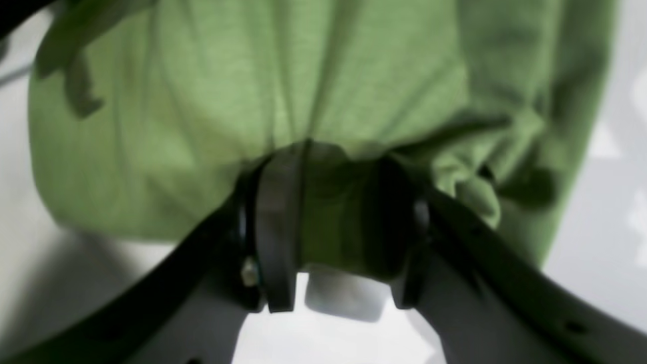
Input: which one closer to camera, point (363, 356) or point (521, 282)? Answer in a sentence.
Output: The closer one is point (521, 282).
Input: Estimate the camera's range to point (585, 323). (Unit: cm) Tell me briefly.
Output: Around 5.2 cm.
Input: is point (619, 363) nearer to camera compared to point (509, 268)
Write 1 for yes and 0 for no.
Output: 1
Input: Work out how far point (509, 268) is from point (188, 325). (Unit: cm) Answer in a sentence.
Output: My estimate is 5.9 cm.
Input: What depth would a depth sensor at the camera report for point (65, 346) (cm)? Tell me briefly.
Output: Looks like 5.3 cm.
